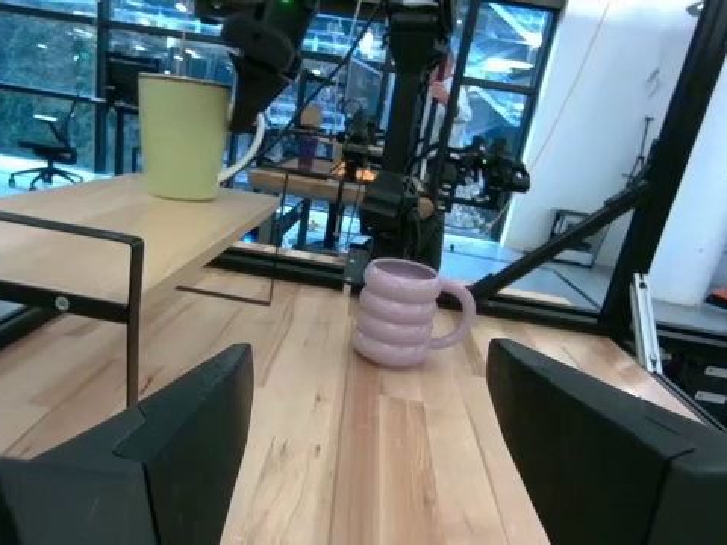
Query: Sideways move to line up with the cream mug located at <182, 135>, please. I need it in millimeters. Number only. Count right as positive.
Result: -150
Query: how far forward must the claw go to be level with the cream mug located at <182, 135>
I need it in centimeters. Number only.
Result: 40.5
